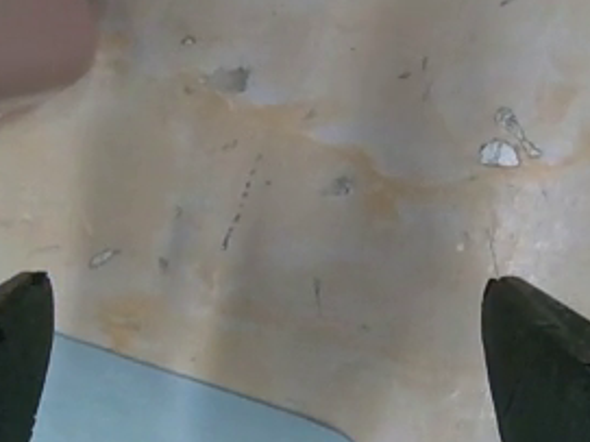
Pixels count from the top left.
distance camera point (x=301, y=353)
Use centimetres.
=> 18.4 centimetres.
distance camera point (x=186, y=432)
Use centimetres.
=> 18.8 centimetres.
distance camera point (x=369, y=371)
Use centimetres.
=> 18.4 centimetres.
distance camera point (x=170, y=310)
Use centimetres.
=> 18.3 centimetres.
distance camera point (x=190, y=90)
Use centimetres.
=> 17.4 centimetres.
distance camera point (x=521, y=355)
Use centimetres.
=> 12.9 centimetres.
